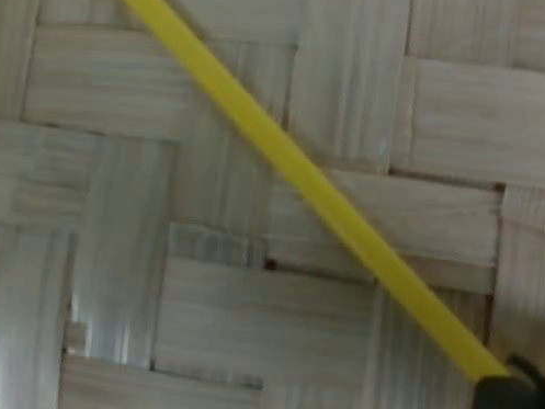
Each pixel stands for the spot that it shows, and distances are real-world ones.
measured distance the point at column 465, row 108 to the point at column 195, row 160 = 38 millimetres
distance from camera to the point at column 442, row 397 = 132 millimetres
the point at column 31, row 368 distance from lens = 138 millimetres
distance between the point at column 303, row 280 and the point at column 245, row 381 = 16 millimetres
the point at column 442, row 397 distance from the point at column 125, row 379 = 43 millimetres
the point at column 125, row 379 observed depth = 137 millimetres
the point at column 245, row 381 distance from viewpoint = 136 millimetres
